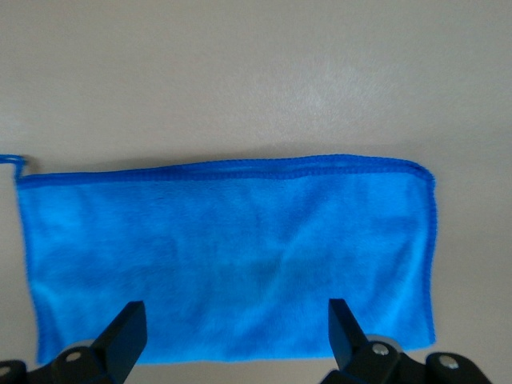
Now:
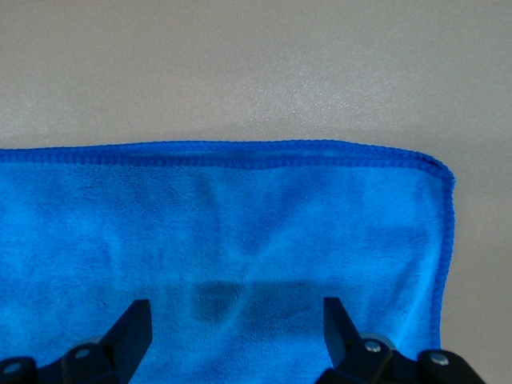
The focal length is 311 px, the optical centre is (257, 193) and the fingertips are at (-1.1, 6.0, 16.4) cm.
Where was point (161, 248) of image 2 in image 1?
[215, 241]
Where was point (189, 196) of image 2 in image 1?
[236, 201]
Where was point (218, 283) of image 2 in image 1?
[260, 266]
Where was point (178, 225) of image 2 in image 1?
[228, 223]
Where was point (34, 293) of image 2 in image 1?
[122, 279]
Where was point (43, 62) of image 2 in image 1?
[122, 105]
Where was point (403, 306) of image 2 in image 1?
[401, 277]
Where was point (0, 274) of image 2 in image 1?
[96, 266]
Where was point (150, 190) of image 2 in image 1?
[206, 198]
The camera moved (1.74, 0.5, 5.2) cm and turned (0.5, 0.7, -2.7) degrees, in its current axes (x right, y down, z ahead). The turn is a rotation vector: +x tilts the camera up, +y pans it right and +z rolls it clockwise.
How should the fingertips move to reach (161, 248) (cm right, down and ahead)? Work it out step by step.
Match in image 1: (215, 241)
Lens distortion: small
With the camera's turn undone = (215, 241) rotated by (-0.5, -0.7, 2.7) degrees = (209, 242)
Shift in x = 209 - 161 = 48 px
Pixels from centre = 209 - 257 = -48 px
Depth = (focal length × move right - pixels from centre × move ahead) / shift = (311 × 1.74 - (-48) × 5.2) / 48 = (541.14 - (-249.6)) / 48 = 790.74 / 48 = 16.5 cm
Right of the camera = (x - centre x) × depth / focal length = (161 - 257) × 16.5 / 311 = -5.1 cm
Down from the camera = (y - centre y) × depth / focal length = (248 - 193) × 16.5 / 311 = 2.9 cm
Offset = (right, down, depth) - fingertips = (-5.1, 2.9, 16.5) - (-1.1, 6.0, 16.4) = (-4.0, -3.1, 0.1) cm
Would closing now pinch that exact spot? no
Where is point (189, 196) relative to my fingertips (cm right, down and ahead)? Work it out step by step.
Match in image 1: (236, 201)
Lens distortion: small
With the camera's turn undone = (236, 201) rotated by (-0.5, -0.7, 2.7) degrees = (232, 203)
Shift in x = 232 - 189 = 43 px
Pixels from centre = 232 - 257 = -25 px
Depth = (focal length × move right - pixels from centre × move ahead) / shift = (311 × 1.74 - (-25) × 5.2) / 43 = (541.14 - (-130)) / 43 = 671.14 / 43 = 15.6 cm
Right of the camera = (x - centre x) × depth / focal length = (189 - 257) × 15.6 / 311 = -3.4 cm
Down from the camera = (y - centre y) × depth / focal length = (196 - 193) × 15.6 / 311 = 0.2 cm
Offset = (right, down, depth) - fingertips = (-3.4, 0.2, 15.6) - (-1.1, 6.0, 16.4) = (-2.3, -5.8, -0.8) cm
Would closing now pinch that exact spot? no
